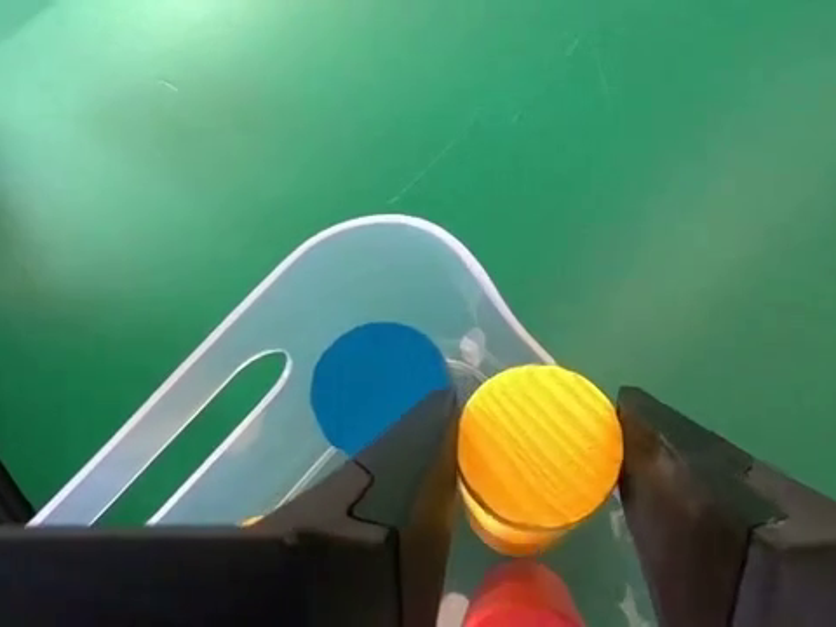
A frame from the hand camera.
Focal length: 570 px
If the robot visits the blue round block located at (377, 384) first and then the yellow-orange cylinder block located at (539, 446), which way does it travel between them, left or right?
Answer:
Right.
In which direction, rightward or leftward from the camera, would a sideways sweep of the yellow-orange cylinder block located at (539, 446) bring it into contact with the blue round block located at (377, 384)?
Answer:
Leftward.
